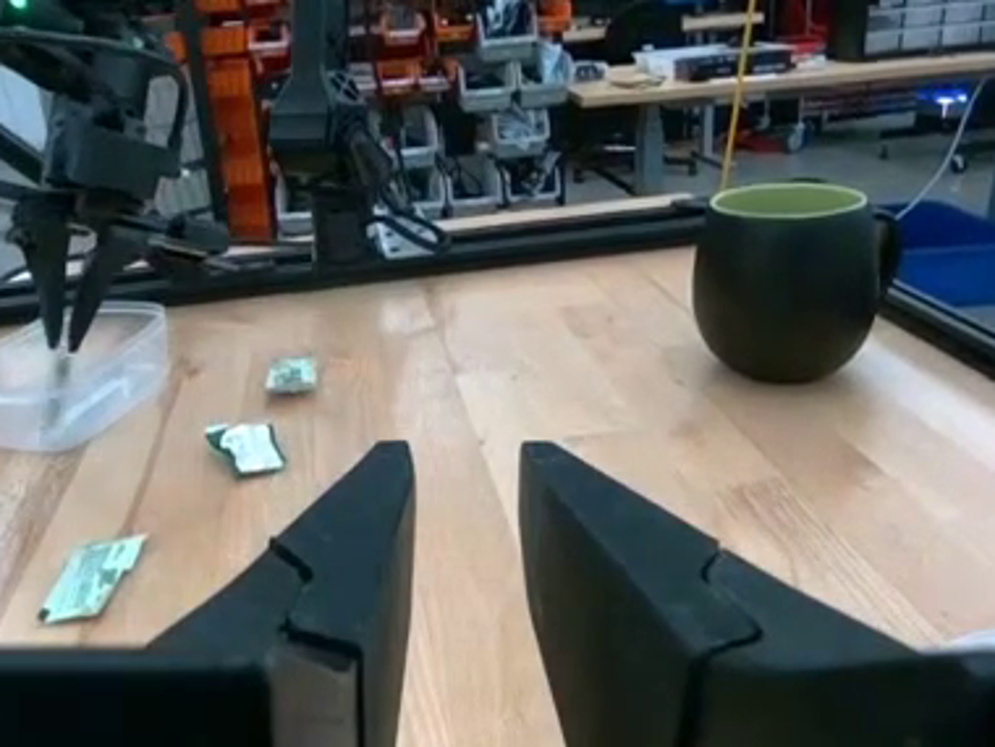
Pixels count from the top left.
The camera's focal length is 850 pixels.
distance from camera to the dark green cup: 18in
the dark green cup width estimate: 4in
